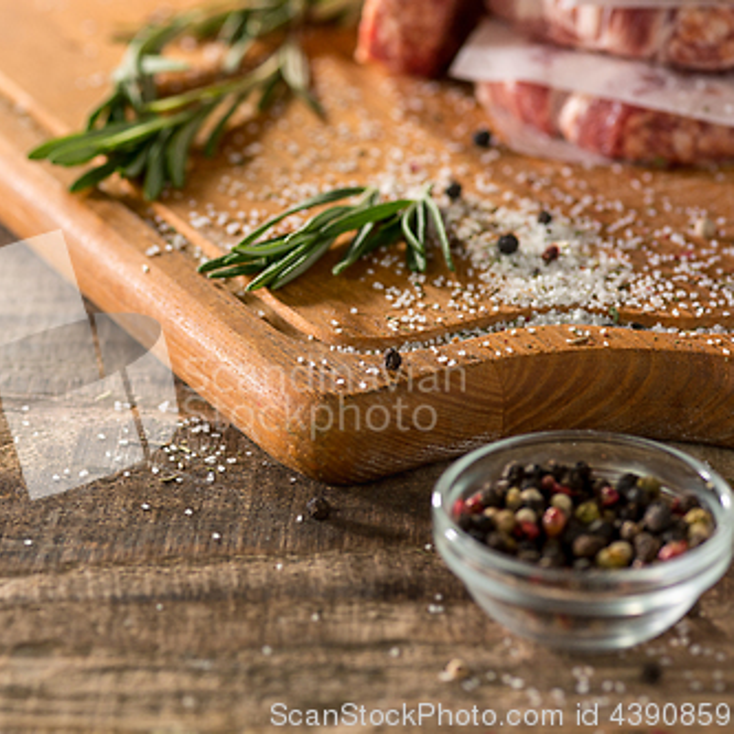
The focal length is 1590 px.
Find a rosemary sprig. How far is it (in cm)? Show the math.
Position in the image: (329, 230)
Edge pixels: (199, 267), (441, 214)
Size in the image = sqrt((441 - 199)^2 + (267 - 214)^2) = 248 px
Real size ≈ 6.0 cm
Depth = focal length * real size / size in the image = 1590 * 6.0 / 248 = 38.5 cm
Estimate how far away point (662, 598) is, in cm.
29.6
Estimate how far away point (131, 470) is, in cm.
35.8
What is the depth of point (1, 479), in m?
0.356
